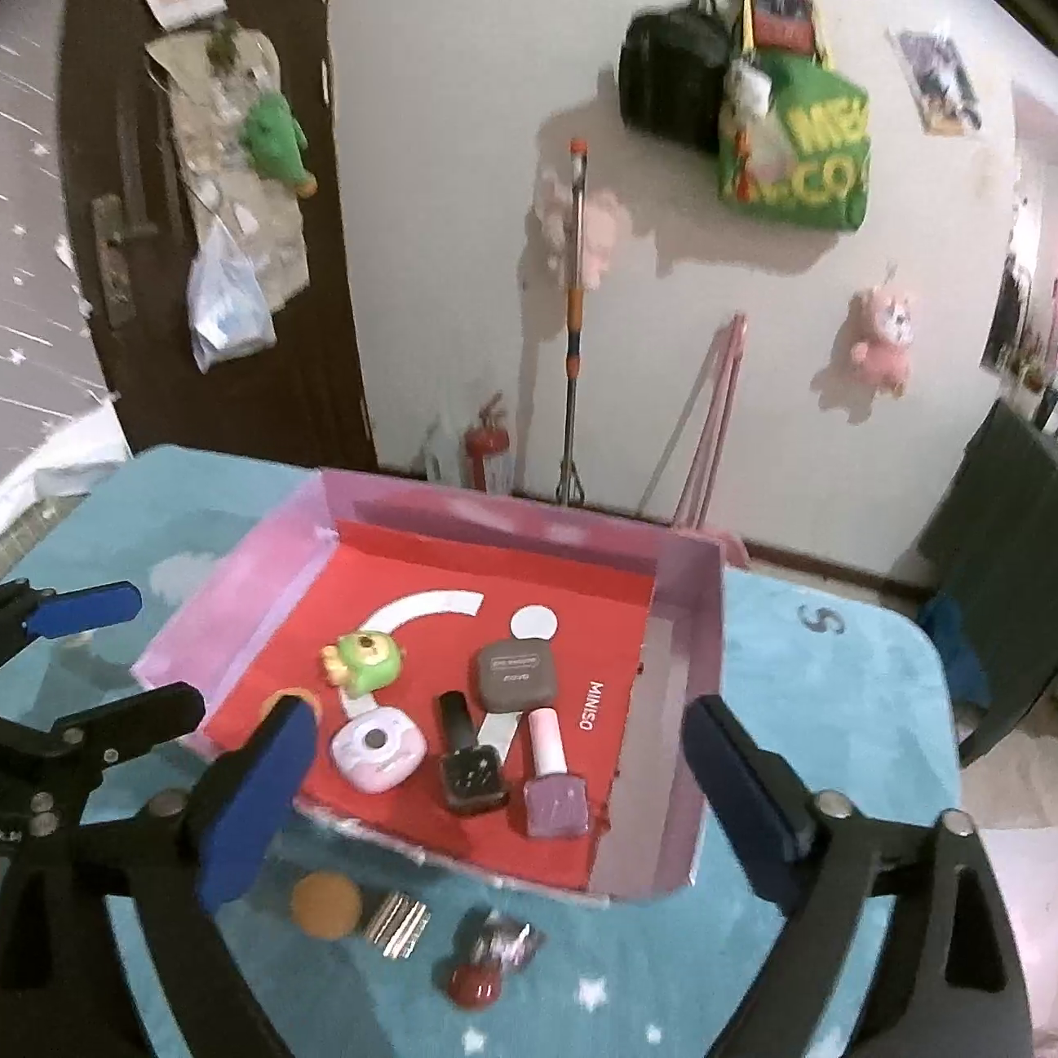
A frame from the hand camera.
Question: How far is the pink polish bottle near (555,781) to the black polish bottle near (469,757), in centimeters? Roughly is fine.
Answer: I'd say 5cm.

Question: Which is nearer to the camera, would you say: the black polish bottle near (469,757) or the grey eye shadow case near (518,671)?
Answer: Should be the black polish bottle.

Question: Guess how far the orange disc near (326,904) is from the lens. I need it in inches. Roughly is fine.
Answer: Its depth is about 8in.

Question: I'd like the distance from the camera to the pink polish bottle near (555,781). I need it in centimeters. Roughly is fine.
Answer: Somewhere near 24cm.

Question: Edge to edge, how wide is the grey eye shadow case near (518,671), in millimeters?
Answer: Approximately 51mm.

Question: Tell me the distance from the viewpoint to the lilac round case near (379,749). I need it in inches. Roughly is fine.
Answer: I'd say 10in.

